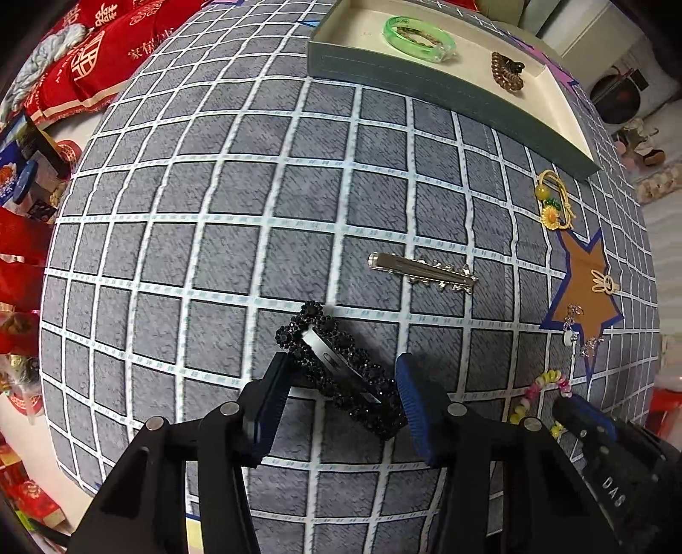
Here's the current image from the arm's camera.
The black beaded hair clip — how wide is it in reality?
The black beaded hair clip has a width of 2.5 cm.
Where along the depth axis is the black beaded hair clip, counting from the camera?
From where the picture was taken, the black beaded hair clip is about 10.3 cm away.
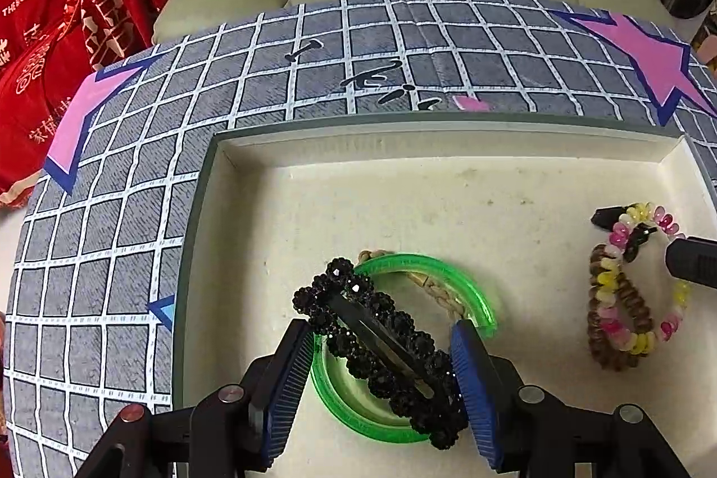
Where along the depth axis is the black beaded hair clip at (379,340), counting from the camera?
From where the picture was taken, the black beaded hair clip at (379,340) is about 11.7 cm away.
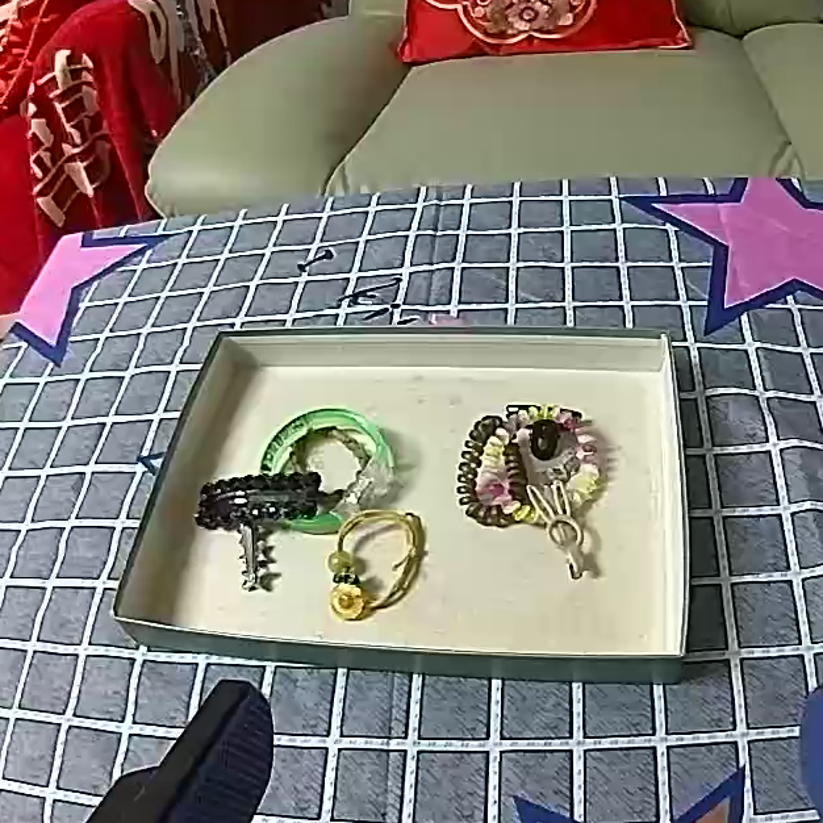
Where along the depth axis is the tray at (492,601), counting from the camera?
From where the picture was taken, the tray at (492,601) is about 41.4 cm away.
